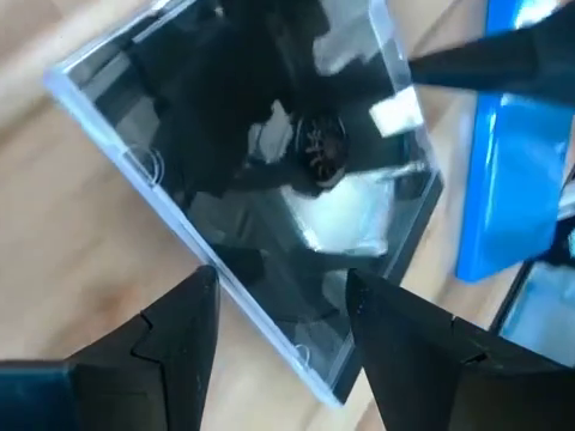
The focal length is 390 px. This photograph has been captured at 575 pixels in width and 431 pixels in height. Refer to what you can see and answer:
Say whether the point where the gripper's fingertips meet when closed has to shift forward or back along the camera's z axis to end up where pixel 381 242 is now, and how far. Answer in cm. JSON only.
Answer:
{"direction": "forward", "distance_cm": 6.4}

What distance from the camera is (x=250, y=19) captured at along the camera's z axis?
0.415 ft

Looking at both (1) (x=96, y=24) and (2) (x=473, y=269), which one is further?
(2) (x=473, y=269)

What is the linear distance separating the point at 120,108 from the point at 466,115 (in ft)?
0.695

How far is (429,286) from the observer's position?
0.815ft

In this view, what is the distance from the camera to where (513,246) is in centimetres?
27.9

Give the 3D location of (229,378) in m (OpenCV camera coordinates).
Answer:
(-0.023, 0.065, 0.152)

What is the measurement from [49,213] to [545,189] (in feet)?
1.017

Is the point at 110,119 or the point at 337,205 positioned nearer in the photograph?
the point at 110,119

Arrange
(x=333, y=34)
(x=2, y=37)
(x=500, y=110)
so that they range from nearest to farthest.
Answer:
(x=2, y=37), (x=333, y=34), (x=500, y=110)

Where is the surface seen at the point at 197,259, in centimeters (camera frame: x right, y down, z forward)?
(-3.2, 1.5, 13.4)

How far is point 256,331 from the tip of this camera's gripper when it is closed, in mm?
57

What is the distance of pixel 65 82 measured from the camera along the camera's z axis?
0.320 ft

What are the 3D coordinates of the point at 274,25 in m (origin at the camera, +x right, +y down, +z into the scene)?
(-0.004, -0.064, 0.132)

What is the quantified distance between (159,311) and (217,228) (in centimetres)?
5.3

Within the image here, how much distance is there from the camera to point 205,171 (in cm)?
12.0

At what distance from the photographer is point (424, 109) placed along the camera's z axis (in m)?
0.214

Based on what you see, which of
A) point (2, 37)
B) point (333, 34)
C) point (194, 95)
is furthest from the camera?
point (333, 34)

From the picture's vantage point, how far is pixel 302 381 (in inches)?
7.14

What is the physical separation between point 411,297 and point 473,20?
213 millimetres

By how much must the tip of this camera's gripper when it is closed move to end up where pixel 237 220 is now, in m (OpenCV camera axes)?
(-0.018, -0.018, 0.018)

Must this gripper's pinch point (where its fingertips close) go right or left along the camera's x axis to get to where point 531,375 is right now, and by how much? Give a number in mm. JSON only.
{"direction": "right", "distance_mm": 29}

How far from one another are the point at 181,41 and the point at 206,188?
4.4 centimetres

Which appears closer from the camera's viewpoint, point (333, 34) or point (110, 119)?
point (110, 119)

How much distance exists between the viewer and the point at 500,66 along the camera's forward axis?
5.95 inches

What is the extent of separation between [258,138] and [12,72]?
2.81 inches

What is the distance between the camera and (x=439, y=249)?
0.250 metres
